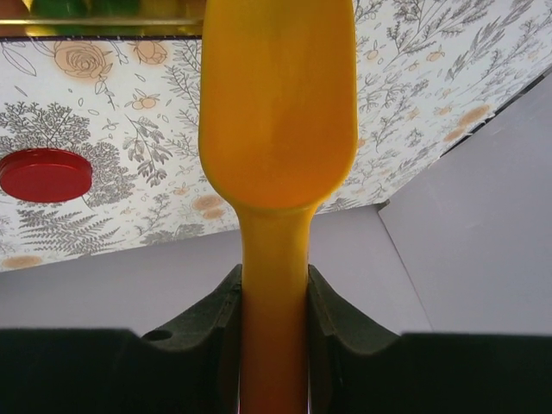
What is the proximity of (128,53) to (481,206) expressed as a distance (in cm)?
51.9

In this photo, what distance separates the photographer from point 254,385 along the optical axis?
101 mm

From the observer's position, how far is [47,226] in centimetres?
35.4

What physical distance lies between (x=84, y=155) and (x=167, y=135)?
68mm

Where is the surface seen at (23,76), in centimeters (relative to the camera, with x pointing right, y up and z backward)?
(-14.7, 7.8, -19.4)

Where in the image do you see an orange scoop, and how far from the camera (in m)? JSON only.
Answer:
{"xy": [276, 103], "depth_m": 0.094}

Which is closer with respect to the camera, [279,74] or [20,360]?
[20,360]

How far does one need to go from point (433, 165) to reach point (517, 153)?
0.135 meters

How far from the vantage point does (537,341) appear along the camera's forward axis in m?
0.033

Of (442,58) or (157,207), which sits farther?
(157,207)

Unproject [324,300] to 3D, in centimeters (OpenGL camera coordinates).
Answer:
(1.3, -2.3, -8.9)

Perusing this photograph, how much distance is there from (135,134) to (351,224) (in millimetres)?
491

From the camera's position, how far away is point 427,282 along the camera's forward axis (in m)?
0.625

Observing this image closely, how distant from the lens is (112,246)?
1.484 feet

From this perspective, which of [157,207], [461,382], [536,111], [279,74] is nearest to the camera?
[461,382]

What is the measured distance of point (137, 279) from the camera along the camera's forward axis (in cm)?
50.9

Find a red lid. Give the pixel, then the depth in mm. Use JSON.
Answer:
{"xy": [45, 174], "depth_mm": 259}

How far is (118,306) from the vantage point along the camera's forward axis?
488 millimetres

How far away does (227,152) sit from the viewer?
96mm
